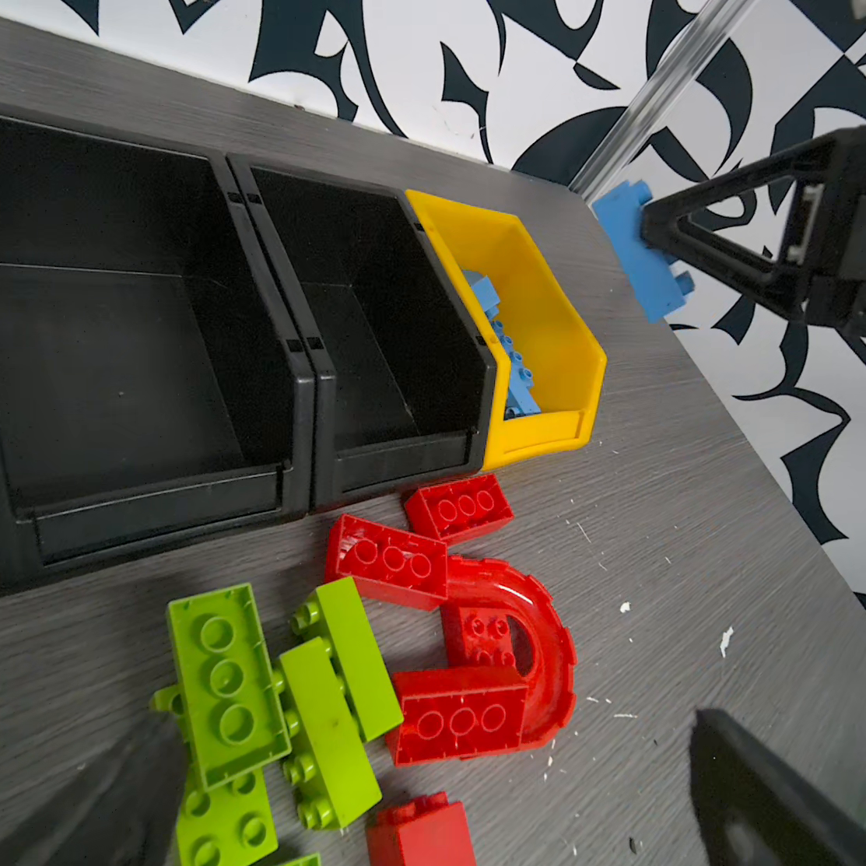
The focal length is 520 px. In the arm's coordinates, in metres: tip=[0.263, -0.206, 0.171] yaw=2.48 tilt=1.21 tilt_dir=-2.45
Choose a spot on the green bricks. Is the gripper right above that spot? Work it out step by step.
Green bricks: pixel (222, 679)
Where the gripper would land: (233, 828)
Offset right in the picture ≈ -0.016 m
Offset up in the picture ≈ 0.043 m
Picture right, in the arm's axes = (cos(yaw), sin(yaw)) = (cos(2.48), sin(2.48)) = (-0.789, 0.614)
Picture up, in the arm's axes = (-sin(yaw), cos(yaw)) = (-0.614, -0.789)
Move = offset right × picture right + offset up × picture up = -0.016 × (-0.789, 0.614) + 0.043 × (-0.614, -0.789) = (-0.014, -0.044) m
Target = tip + move = (0.263, -0.206) + (-0.014, -0.044) = (0.249, -0.250) m
Length of the move = √((-0.014)² + (-0.044)²) = 0.046 m
Lined up (within 0.02 m)? 0.046 ≥ 0.02, so no
